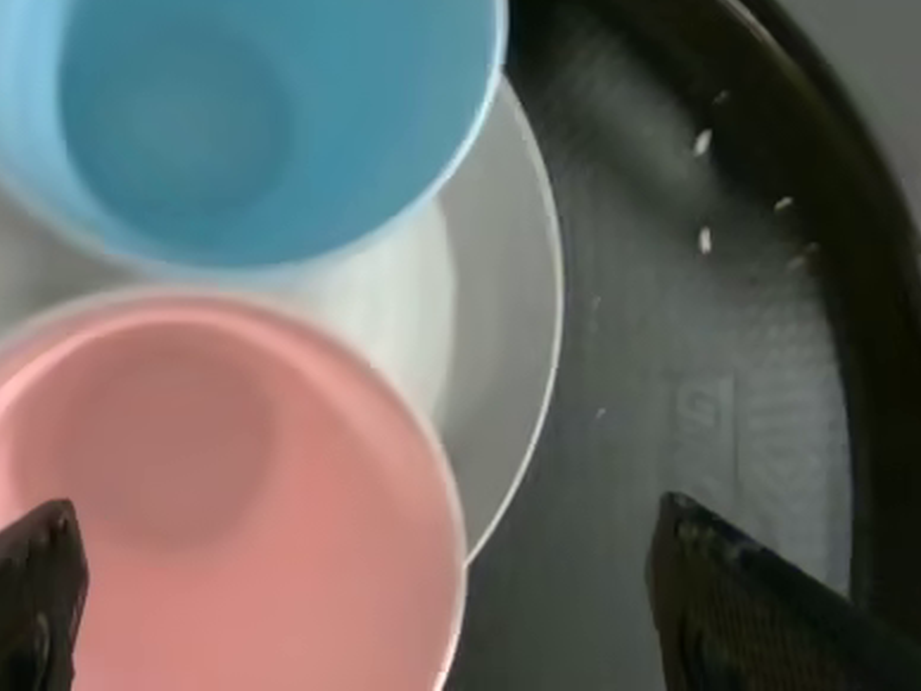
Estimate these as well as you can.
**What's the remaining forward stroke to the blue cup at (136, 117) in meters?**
approximately 0.101 metres

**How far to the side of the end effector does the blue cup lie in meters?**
left 0.053 metres

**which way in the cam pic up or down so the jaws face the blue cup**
up

